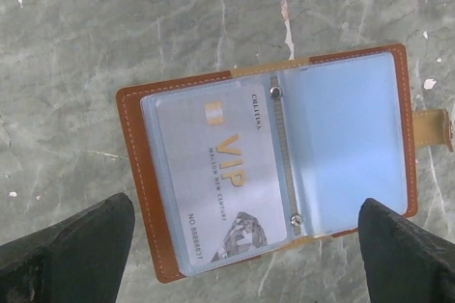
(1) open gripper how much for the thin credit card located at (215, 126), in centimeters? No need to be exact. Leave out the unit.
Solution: 5
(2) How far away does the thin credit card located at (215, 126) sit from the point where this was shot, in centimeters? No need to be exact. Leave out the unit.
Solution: 21
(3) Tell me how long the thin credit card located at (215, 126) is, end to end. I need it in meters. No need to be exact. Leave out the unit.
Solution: 0.09
